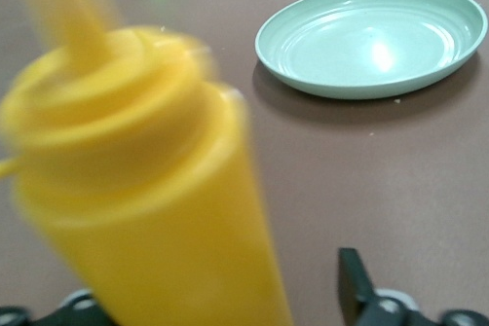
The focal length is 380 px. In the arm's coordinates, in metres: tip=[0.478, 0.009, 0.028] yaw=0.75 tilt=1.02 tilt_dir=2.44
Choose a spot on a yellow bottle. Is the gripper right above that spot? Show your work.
Yellow bottle: pixel (134, 176)
Where the gripper would land: (269, 300)
Error right in the picture ≈ 0.007 m, after correcting for the viewing angle (in raw pixels, the point is left of the landing spot)
Error up in the picture ≈ -0.046 m, after correcting for the viewing angle (in raw pixels, the point is above the landing spot)
Picture right, in the arm's axes = (cos(yaw), sin(yaw)) = (cos(0.75), sin(0.75)) = (0.732, 0.682)
Picture up, in the arm's axes = (-sin(yaw), cos(yaw)) = (-0.682, 0.732)
Move = error right × picture right + error up × picture up = 0.007 × (0.732, 0.682) + (-0.046) × (-0.682, 0.732) = (0.036, -0.029) m
Goal = tip + move = (0.478, 0.009) + (0.036, -0.029) = (0.514, -0.020) m
Length of the move = √(0.036² + (-0.029)²) = 0.046 m
Lined up (within 0.02 m)? 0.046 ≥ 0.02, so no
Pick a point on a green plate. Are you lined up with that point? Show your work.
Green plate: pixel (370, 40)
Where the gripper would land: (269, 300)
Error right in the picture ≈ 0.098 m
Error up in the picture ≈ 0.236 m
Picture right, in the arm's axes = (cos(yaw), sin(yaw)) = (cos(0.75), sin(0.75)) = (0.732, 0.682)
Picture up, in the arm's axes = (-sin(yaw), cos(yaw)) = (-0.682, 0.732)
Move = error right × picture right + error up × picture up = 0.098 × (0.732, 0.682) + 0.236 × (-0.682, 0.732) = (-0.089, 0.240) m
Goal = tip + move = (0.478, 0.009) + (-0.089, 0.240) = (0.389, 0.249) m
Length of the move = √((-0.089)² + 0.240²) = 0.256 m
Lined up (within 0.02 m)? 0.256 ≥ 0.02, so no
